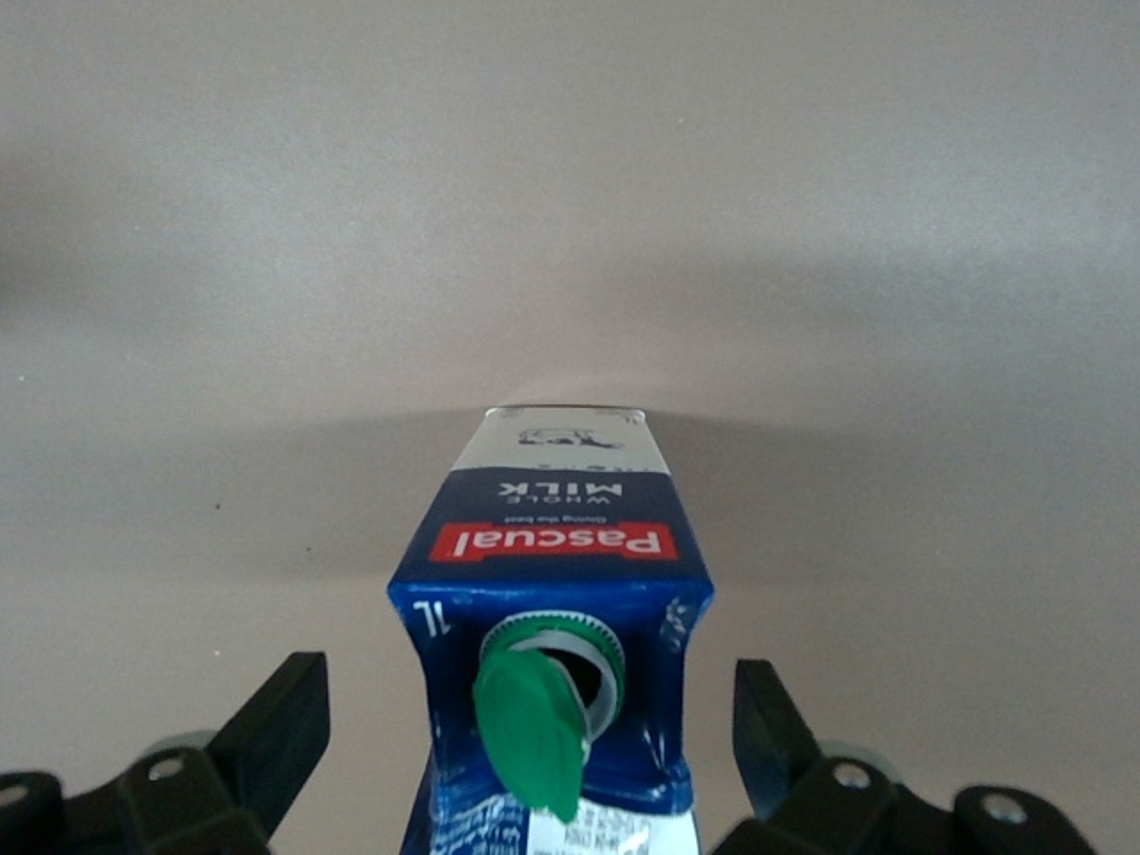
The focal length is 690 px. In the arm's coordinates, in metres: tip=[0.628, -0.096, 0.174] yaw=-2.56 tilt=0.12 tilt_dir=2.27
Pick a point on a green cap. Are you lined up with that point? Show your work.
Green cap: at (528, 708)
Where the gripper would land: (532, 696)
Gap right in the picture ≈ 0.001 m
Gap up in the picture ≈ 0.016 m
Picture right, in the arm's axes = (cos(yaw), sin(yaw)) = (cos(-2.56), sin(-2.56)) = (-0.836, -0.549)
Picture up, in the arm's axes = (-sin(yaw), cos(yaw)) = (0.549, -0.836)
Move = gap right × picture right + gap up × picture up = 0.001 × (-0.836, -0.549) + 0.016 × (0.549, -0.836) = (0.008, -0.014) m
Target = tip + move = (0.628, -0.096) + (0.008, -0.014) = (0.636, -0.110) m
Distance to move = √(0.008² + (-0.014)²) = 0.016 m
Lined up (within 0.02 m)? 0.016 < 0.02, so yes
